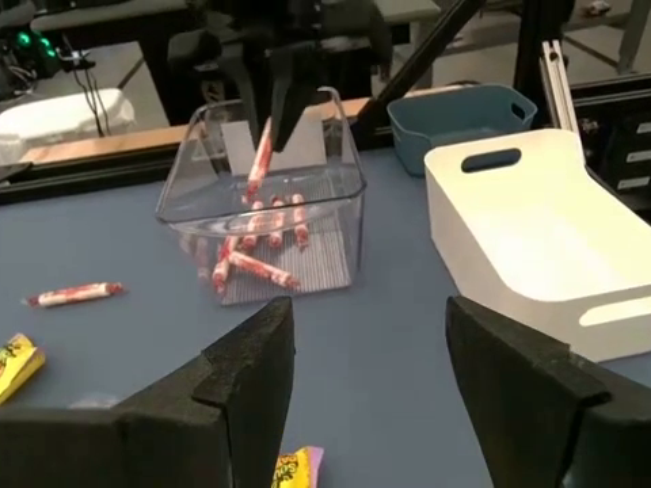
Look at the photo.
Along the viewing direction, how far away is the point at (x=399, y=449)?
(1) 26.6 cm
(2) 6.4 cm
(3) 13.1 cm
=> (1)
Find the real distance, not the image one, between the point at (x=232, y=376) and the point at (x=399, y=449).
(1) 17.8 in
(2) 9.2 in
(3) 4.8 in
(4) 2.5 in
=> (2)
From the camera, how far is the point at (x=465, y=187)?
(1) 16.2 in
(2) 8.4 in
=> (1)
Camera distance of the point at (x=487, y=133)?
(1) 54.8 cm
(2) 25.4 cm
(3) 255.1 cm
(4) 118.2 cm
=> (1)
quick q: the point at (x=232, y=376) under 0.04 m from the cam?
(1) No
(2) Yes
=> (1)
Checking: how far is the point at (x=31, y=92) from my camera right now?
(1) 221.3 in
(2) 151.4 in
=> (2)
